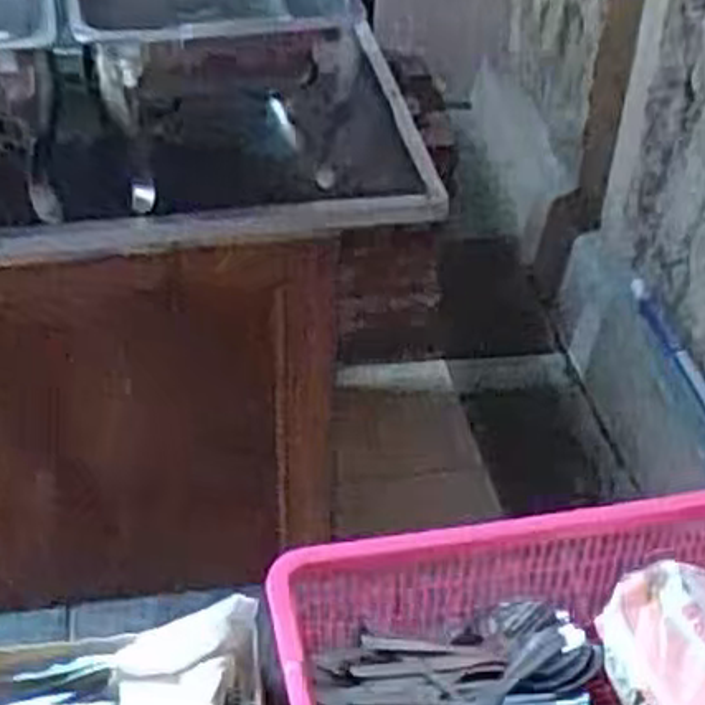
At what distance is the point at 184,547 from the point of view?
4.719 ft

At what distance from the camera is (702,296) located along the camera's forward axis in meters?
1.953

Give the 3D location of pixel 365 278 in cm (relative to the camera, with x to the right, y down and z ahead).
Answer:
(2.8, -13.6, 224.9)

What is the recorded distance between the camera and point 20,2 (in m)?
1.294

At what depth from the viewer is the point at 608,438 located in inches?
81.12

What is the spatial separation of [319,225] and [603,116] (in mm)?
1374

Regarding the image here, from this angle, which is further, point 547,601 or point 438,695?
point 547,601

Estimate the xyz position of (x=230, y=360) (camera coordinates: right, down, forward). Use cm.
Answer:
(-13.4, 1.3, 127.9)

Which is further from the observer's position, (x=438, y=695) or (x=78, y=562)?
(x=78, y=562)

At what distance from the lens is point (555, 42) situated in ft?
8.645

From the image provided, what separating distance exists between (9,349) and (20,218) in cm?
16.9

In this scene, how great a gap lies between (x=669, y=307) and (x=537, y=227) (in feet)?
1.490

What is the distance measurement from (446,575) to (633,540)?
0.150 metres

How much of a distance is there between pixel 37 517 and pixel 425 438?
3.020 feet

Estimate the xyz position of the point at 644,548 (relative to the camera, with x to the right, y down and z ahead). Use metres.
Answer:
(0.229, 0.154, 0.874)

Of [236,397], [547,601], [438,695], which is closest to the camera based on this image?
[438,695]

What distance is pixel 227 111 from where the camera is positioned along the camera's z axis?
3.998 feet

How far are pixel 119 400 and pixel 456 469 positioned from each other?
0.977m

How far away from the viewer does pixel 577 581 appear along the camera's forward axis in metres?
0.882

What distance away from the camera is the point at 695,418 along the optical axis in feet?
6.334

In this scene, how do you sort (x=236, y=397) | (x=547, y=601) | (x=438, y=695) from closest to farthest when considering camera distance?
(x=438, y=695)
(x=547, y=601)
(x=236, y=397)

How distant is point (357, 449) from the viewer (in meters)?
2.200
